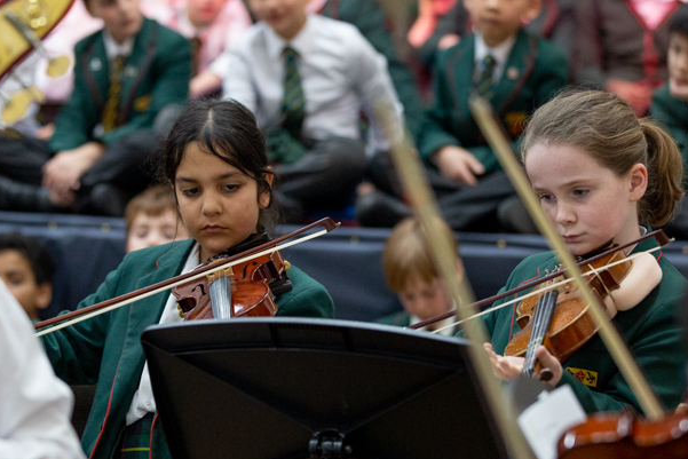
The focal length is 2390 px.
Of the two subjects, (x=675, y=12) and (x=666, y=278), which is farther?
(x=675, y=12)

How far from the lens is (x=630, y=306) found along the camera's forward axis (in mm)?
3997

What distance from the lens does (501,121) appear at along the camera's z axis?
7880mm

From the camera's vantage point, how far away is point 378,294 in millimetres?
7041

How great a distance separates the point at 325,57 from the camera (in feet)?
26.4

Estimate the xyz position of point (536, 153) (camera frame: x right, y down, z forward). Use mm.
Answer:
(341, -134, 4256)

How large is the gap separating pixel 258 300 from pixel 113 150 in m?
3.72

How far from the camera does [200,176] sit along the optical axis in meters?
4.57

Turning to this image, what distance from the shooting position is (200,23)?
10272mm

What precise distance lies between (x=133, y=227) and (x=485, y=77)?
5.04 feet

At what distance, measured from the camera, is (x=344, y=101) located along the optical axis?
26.6 feet

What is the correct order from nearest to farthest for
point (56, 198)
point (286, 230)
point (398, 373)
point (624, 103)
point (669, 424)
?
1. point (669, 424)
2. point (398, 373)
3. point (624, 103)
4. point (286, 230)
5. point (56, 198)

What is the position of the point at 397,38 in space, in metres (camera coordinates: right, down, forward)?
(0.28, -0.98, 12.32)

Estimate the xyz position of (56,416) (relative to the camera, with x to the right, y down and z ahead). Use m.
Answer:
(-0.35, 0.23, 2.90)

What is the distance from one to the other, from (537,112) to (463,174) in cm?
305

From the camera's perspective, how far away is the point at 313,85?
8.04 m

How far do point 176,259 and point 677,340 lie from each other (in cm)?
116

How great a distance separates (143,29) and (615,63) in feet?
6.73

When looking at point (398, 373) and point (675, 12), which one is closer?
point (398, 373)

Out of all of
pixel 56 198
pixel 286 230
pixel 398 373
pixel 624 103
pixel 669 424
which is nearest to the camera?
pixel 669 424

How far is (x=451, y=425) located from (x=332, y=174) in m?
4.00

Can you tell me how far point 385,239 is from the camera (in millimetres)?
7083

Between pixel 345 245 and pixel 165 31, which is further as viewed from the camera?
pixel 165 31
